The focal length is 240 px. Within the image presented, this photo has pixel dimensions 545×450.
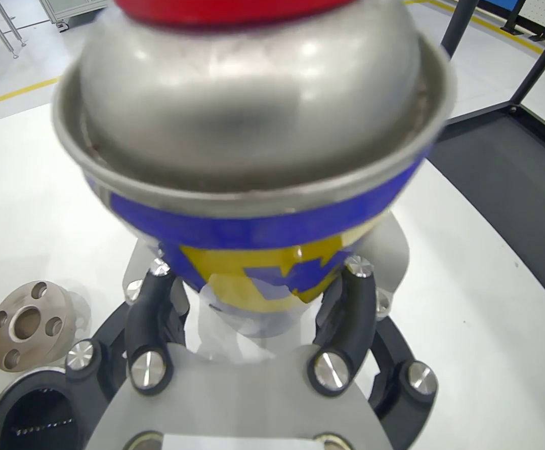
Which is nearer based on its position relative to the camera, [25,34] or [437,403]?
[437,403]

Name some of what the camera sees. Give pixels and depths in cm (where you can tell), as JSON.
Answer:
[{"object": "spray can", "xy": [260, 158]}, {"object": "flange", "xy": [28, 324], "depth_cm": 15.0}]

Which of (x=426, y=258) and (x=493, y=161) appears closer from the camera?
(x=426, y=258)

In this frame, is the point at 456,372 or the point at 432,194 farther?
the point at 432,194

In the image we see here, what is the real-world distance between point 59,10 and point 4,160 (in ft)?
10.321

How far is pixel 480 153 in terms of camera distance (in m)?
0.510

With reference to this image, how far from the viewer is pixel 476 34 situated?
1.681 meters

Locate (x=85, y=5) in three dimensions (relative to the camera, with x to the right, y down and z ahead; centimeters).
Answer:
(-183.9, -216.6, 190.2)

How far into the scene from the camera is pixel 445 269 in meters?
0.188

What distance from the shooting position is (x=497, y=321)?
0.560 ft

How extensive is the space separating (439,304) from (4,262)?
34.4 centimetres

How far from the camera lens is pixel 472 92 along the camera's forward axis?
4.208 feet

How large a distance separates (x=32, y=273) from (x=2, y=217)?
0.274 feet

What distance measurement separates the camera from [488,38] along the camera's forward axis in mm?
1625

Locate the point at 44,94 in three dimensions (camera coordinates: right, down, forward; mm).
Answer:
(-1584, -897, 1389)

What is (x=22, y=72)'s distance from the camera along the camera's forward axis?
5.192 ft

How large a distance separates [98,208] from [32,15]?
4489 mm

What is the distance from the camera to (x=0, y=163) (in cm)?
22.9
